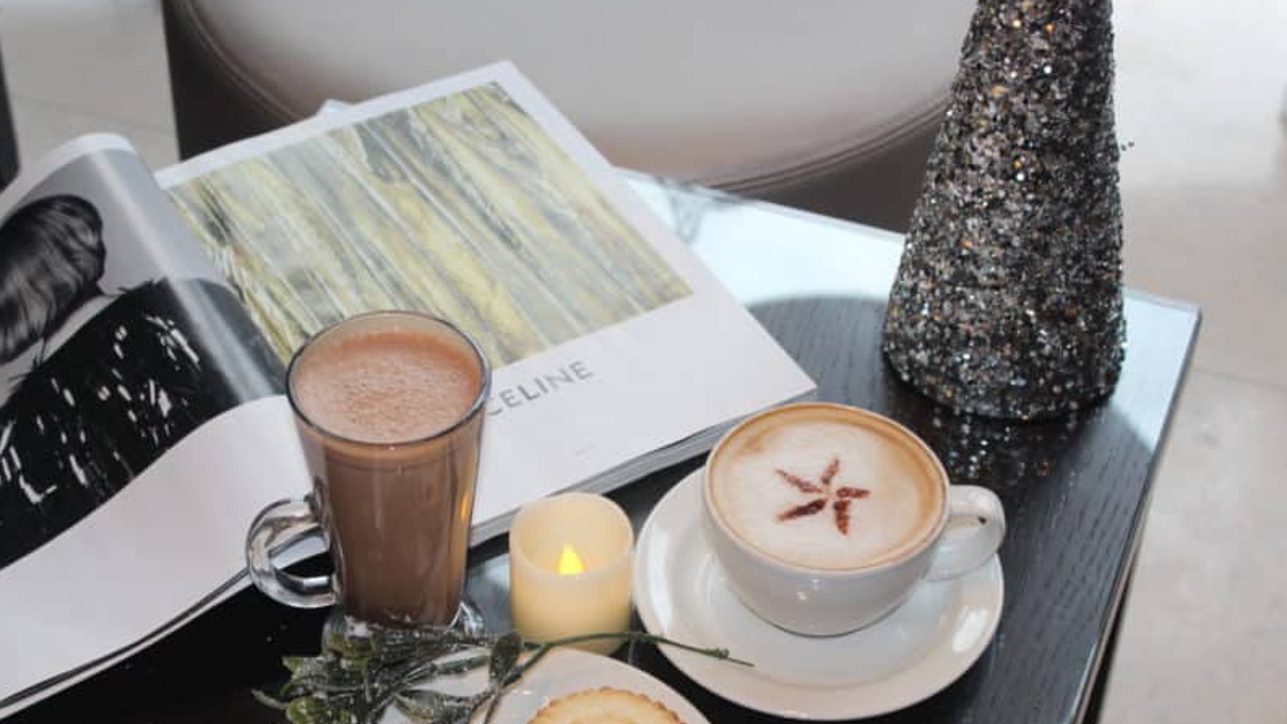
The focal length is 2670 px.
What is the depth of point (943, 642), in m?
1.14
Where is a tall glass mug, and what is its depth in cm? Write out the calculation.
Pixel: (382, 468)
Edges: (359, 617), (404, 314)
Size in the image = √((404 − 359)² + (617 − 314)²) = 306 px
True size ≈ 12.3 cm
Depth = focal length × true size / size in the image = 2670 × 12.3 / 306 = 107.3 cm
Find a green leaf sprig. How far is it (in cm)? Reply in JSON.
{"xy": [400, 684], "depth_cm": 107.6}
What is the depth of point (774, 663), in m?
1.13
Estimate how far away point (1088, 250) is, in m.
1.20
